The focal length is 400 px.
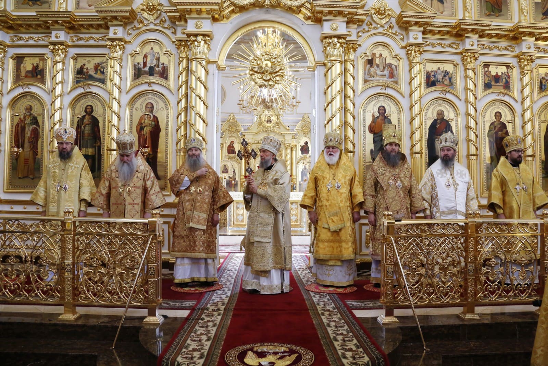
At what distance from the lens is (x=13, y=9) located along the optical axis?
7426 mm

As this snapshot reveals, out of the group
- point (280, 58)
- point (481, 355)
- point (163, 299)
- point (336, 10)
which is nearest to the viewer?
point (481, 355)

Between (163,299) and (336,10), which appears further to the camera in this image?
(336,10)

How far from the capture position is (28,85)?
287 inches

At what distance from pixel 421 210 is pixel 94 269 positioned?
4263 mm

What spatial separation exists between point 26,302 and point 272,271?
2.74 meters

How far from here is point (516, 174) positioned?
5.55 m

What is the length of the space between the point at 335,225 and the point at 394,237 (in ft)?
4.92

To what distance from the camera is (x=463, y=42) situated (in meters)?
7.36

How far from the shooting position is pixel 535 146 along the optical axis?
7453 mm

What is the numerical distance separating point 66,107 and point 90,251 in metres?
4.19

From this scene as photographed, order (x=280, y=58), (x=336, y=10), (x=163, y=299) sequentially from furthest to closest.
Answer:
(x=280, y=58) → (x=336, y=10) → (x=163, y=299)

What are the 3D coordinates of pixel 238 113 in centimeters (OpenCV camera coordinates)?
(-136, -262, 1504)

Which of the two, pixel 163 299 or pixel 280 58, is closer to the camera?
pixel 163 299

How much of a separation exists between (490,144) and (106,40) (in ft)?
23.9

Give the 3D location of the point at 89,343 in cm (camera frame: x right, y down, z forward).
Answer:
(-178, 154, 383)

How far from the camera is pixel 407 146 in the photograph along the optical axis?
7.18m

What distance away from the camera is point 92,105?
23.7 feet

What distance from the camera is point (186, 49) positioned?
708 cm

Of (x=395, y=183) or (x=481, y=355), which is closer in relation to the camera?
(x=481, y=355)

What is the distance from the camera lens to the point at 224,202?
5.62 meters

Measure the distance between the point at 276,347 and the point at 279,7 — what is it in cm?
591

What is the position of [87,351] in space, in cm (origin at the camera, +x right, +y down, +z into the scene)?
(-170, 154, 363)
